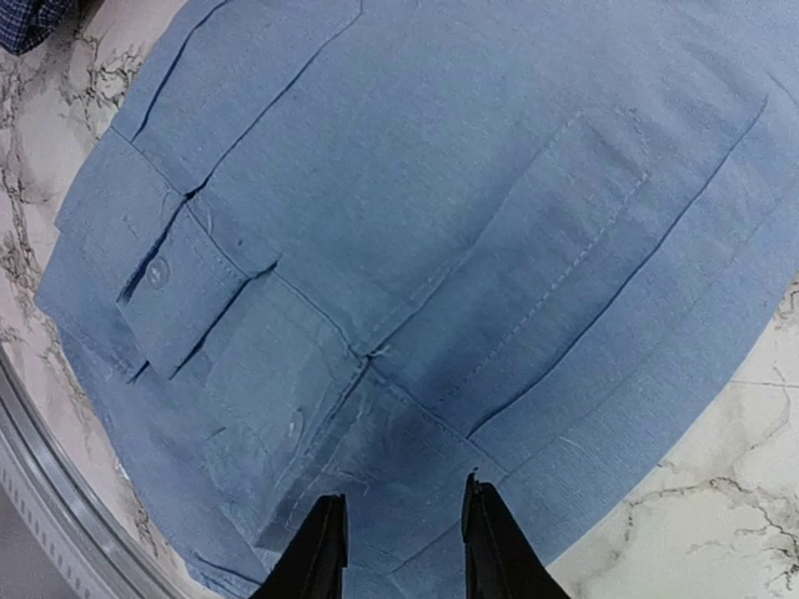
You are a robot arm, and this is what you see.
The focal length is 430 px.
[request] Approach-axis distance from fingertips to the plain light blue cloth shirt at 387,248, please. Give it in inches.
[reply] 2.4
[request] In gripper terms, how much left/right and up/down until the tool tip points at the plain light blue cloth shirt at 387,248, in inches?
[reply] left by 0.1 and up by 1.7
